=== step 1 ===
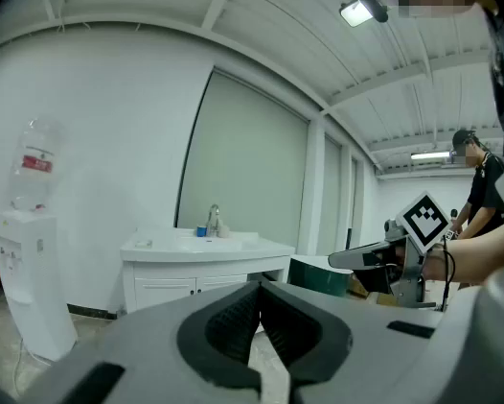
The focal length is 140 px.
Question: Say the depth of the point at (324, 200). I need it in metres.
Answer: 2.24

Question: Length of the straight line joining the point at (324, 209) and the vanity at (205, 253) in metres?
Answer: 2.13

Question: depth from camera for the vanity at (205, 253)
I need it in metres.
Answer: 0.66

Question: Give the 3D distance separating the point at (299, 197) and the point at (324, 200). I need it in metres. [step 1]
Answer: 0.62

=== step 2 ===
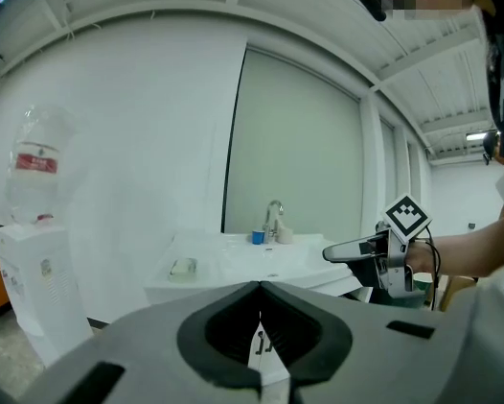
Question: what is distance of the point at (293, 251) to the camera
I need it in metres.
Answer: 0.84

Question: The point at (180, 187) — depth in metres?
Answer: 0.79

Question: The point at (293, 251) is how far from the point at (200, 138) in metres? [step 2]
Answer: 0.90

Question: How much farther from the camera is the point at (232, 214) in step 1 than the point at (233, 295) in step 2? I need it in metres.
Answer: 1.37

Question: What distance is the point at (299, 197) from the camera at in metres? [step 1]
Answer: 1.94

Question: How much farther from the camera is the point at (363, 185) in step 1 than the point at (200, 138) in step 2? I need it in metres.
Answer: 1.89

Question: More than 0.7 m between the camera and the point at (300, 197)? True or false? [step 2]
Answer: true

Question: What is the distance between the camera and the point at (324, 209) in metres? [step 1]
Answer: 2.24

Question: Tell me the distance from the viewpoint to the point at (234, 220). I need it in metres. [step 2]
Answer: 1.02

